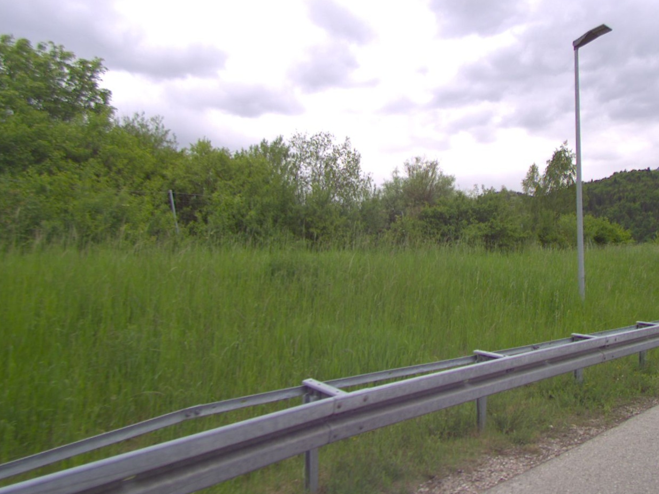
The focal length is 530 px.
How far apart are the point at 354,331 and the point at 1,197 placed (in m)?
8.55

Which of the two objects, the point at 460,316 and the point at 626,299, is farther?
the point at 626,299

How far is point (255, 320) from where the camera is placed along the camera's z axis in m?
6.28

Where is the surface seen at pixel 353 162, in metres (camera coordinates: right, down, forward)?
(0.93, -3.05, 20.04)

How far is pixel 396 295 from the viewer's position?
804 centimetres

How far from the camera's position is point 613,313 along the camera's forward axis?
33.9ft

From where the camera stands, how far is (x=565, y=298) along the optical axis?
10215 millimetres

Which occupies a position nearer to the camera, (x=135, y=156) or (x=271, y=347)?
(x=271, y=347)

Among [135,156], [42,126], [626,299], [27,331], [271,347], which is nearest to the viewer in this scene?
[27,331]

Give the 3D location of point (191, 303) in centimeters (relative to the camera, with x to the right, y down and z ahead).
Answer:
(-164, 66, 658)

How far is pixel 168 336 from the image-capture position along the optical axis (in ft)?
17.6

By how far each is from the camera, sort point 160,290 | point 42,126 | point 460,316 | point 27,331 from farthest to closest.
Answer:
point 42,126 > point 460,316 > point 160,290 > point 27,331

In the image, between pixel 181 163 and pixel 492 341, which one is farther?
pixel 181 163

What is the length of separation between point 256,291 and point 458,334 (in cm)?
290

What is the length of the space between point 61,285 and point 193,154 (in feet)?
41.4

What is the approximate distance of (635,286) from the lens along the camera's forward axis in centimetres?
1351

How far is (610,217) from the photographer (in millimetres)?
30326

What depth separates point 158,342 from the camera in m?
5.26

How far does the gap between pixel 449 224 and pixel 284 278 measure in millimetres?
12362

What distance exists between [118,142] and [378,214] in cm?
904

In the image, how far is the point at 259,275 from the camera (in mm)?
7991

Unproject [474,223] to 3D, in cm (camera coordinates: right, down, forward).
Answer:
(527, -83, 1881)

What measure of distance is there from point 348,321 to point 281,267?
1.45 metres
